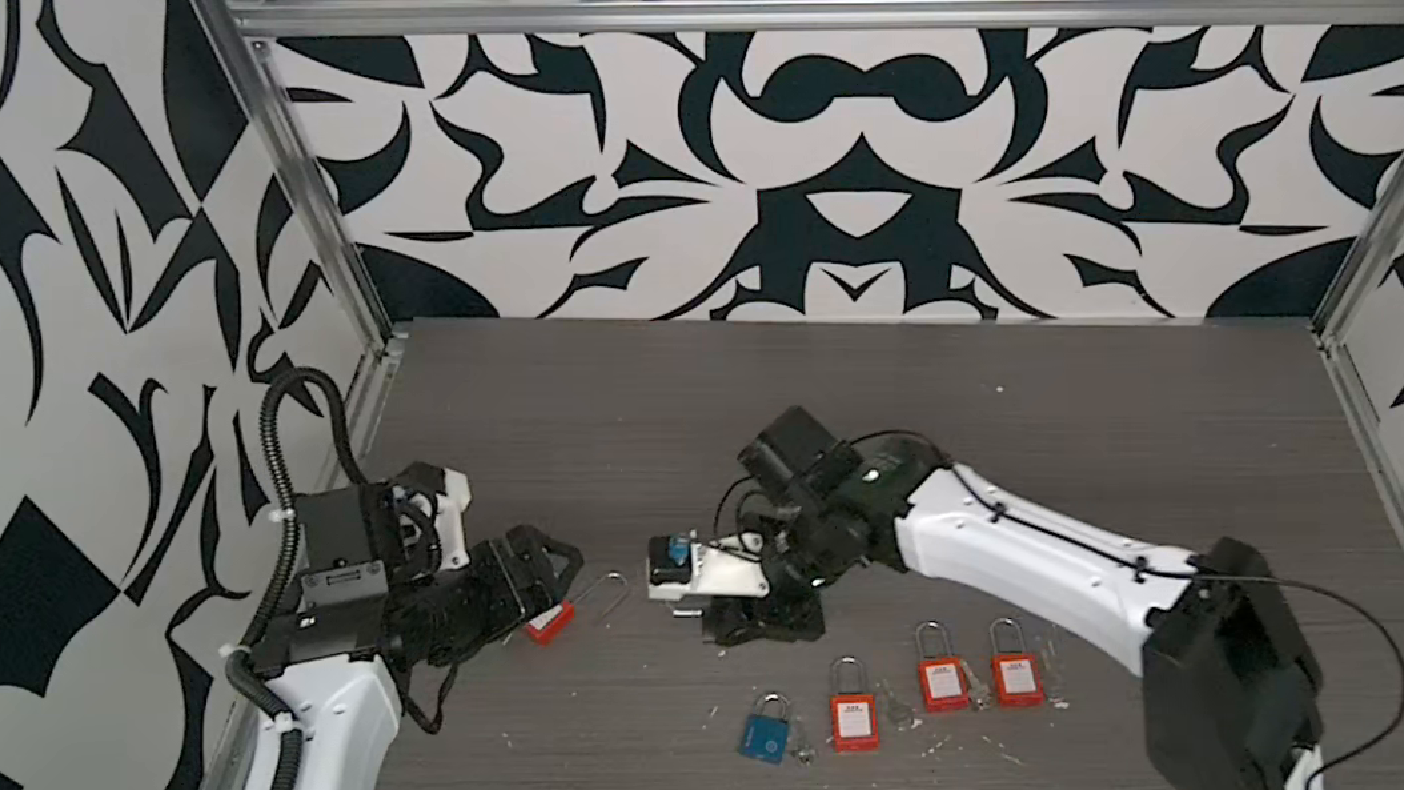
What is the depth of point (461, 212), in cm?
116.8
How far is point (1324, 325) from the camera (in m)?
1.269
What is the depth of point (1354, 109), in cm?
106.0
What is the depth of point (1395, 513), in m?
1.123
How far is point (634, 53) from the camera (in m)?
1.019
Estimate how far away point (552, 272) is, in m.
1.225
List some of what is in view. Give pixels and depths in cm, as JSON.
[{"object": "blue padlock", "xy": [765, 737], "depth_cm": 89.8}]
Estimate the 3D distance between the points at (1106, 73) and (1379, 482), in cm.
55.5
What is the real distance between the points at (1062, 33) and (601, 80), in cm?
47.0
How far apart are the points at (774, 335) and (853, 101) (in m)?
0.337
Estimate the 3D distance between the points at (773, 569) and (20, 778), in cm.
55.6
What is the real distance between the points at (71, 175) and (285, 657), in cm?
47.4
